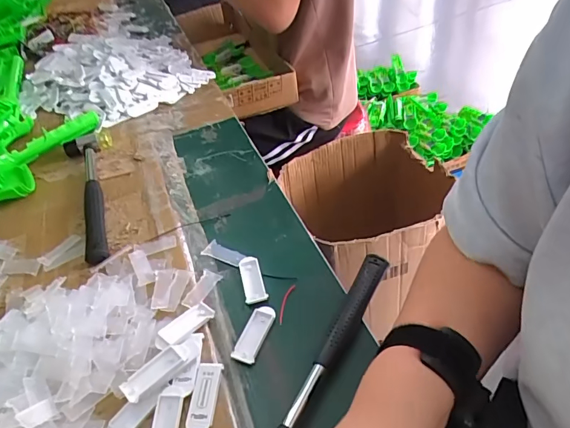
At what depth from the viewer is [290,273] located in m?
0.441

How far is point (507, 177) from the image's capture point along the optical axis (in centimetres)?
26.9

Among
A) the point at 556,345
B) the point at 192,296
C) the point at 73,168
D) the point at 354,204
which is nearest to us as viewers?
the point at 556,345

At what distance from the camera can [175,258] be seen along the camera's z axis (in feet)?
1.524

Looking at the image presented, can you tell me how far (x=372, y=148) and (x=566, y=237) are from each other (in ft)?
2.706

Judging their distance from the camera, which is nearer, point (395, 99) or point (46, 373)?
point (46, 373)

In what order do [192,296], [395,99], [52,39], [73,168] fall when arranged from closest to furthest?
[192,296] → [73,168] → [52,39] → [395,99]

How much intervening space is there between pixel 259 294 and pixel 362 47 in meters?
2.210

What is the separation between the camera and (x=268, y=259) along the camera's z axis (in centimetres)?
46.0

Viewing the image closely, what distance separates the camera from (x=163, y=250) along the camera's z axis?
47.6 cm

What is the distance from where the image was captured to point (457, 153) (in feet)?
5.025

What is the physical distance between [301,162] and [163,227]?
0.573 meters

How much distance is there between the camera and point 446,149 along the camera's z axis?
1.512 meters

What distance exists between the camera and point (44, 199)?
1.856 ft

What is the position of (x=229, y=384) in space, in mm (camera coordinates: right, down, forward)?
(-47, 144, 366)

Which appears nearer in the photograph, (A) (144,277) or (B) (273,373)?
(B) (273,373)

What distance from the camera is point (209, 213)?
20.55 inches

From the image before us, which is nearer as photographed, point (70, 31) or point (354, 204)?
point (70, 31)

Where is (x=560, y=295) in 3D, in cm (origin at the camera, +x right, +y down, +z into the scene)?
(14.5, 4.3, 22.7)

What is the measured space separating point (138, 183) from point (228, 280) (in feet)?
0.693

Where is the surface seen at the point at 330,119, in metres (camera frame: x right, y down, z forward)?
(0.097, -0.203, 0.922)

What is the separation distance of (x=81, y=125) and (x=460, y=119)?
1326 millimetres

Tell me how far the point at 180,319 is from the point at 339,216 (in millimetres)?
820
